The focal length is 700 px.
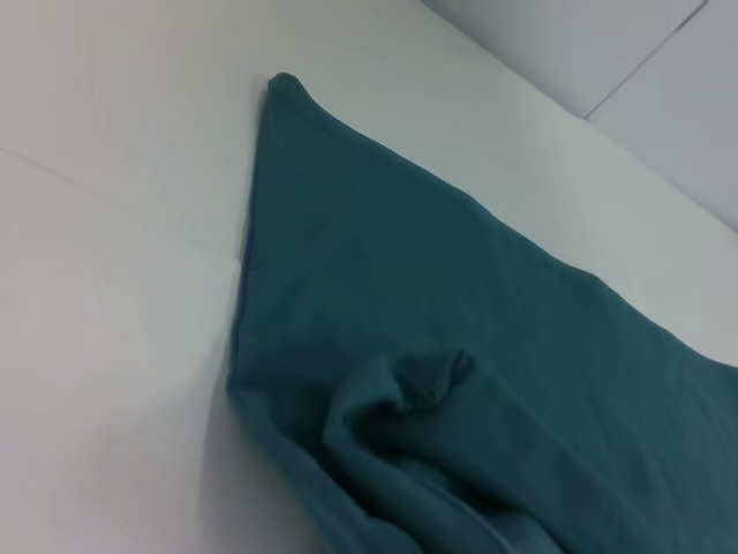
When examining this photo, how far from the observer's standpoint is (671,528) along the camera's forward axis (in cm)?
42.9

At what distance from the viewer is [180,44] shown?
0.430 m

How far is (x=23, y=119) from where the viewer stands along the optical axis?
310 millimetres

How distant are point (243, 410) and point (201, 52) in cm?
25.5

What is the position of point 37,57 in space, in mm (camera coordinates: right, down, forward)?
(-156, -108, 341)

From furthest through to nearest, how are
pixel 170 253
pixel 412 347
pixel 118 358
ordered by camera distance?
1. pixel 412 347
2. pixel 170 253
3. pixel 118 358

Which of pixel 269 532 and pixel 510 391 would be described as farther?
pixel 510 391

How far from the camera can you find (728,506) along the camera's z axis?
492 mm

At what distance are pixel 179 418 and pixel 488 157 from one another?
44.5 centimetres

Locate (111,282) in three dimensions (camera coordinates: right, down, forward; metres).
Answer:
(-0.100, 0.000, 0.284)

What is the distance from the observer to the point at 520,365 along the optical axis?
43.8cm

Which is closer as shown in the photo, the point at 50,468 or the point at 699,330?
the point at 50,468

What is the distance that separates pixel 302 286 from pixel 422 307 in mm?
89

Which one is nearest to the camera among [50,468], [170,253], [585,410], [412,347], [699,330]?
[50,468]

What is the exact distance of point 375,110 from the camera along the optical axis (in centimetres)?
54.6

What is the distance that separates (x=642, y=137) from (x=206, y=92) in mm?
723

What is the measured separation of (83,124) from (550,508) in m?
0.299

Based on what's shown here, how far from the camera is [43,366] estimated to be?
0.243 metres

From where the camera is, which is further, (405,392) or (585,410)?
(585,410)

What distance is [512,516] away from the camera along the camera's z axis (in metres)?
0.345

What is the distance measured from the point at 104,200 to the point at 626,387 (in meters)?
0.382

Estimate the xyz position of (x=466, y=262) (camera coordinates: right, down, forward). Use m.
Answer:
(0.072, -0.013, 0.479)

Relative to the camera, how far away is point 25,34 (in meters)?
0.348
